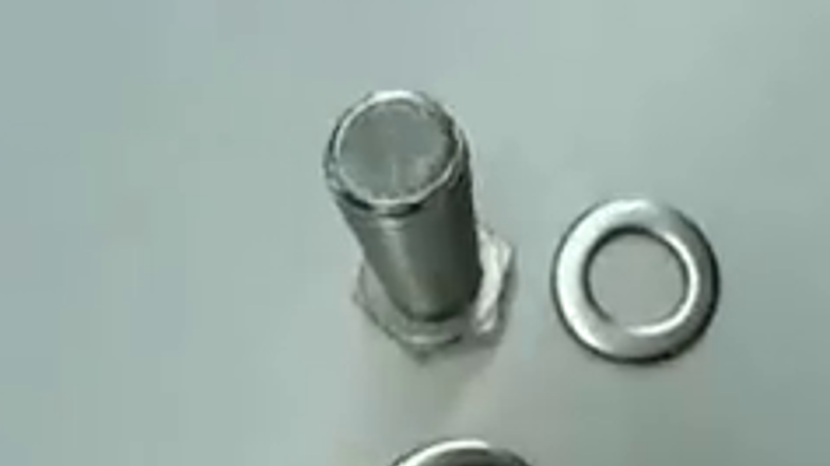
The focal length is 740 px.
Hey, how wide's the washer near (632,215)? 37 mm
